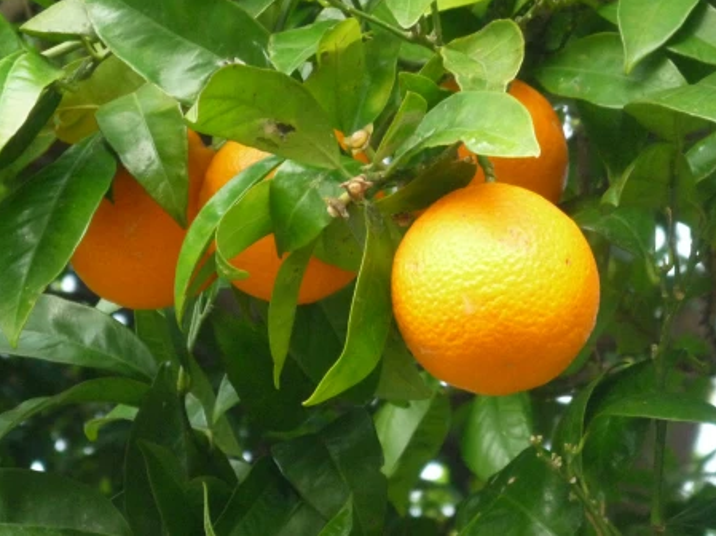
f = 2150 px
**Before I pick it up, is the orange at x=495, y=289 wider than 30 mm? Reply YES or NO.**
YES.

